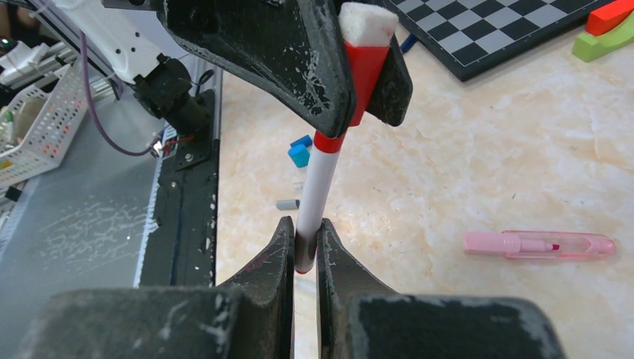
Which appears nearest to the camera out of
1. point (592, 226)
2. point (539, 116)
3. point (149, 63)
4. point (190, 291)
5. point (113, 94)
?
point (190, 291)

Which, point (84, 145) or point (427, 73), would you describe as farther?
point (84, 145)

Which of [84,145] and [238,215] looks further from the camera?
[84,145]

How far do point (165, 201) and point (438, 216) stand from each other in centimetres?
41.3

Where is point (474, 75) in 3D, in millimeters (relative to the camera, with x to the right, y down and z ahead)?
(212, -144, 434)

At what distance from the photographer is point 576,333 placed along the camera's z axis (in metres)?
0.257

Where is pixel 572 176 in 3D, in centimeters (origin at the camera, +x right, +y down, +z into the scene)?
(25.8, -0.6, 32.3)

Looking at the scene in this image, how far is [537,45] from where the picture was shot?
1.401 ft

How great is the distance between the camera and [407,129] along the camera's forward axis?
432 millimetres

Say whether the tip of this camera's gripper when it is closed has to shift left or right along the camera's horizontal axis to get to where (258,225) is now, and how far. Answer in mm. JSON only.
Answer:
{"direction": "left", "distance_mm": 75}

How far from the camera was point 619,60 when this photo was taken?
0.374 metres

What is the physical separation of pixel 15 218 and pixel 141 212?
367 mm

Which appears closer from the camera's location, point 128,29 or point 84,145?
point 128,29

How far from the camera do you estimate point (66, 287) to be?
0.495m

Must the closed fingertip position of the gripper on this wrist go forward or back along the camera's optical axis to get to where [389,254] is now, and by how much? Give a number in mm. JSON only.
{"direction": "forward", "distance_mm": 199}

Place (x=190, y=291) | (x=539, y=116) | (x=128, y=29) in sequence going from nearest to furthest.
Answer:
(x=190, y=291)
(x=539, y=116)
(x=128, y=29)

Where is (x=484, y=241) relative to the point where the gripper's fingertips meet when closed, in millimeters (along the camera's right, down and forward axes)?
(165, 37, 160)

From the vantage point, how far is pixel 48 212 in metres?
0.632

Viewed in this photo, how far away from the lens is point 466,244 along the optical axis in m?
0.314

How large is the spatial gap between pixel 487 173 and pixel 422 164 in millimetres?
72

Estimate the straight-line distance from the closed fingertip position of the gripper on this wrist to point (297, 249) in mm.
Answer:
44

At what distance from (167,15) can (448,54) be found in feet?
1.435

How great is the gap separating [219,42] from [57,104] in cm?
89.5

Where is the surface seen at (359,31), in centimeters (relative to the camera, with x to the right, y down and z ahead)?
(1.0, -3.5, 7.5)

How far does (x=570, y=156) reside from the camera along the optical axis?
33.4 cm

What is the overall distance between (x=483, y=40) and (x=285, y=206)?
0.354 meters

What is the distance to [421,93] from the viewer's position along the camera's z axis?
1.498ft
